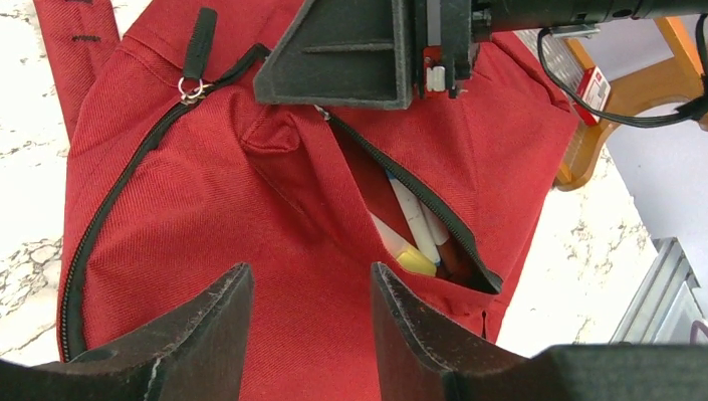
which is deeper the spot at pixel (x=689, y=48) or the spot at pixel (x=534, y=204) The spot at pixel (x=689, y=48)
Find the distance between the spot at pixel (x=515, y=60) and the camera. 35.7 cm
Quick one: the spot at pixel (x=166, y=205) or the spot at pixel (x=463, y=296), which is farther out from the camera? The spot at pixel (x=463, y=296)
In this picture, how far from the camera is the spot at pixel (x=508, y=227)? 29.2 cm
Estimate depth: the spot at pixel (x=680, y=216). 64.4 cm
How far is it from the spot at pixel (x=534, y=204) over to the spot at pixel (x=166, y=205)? 24.7 cm
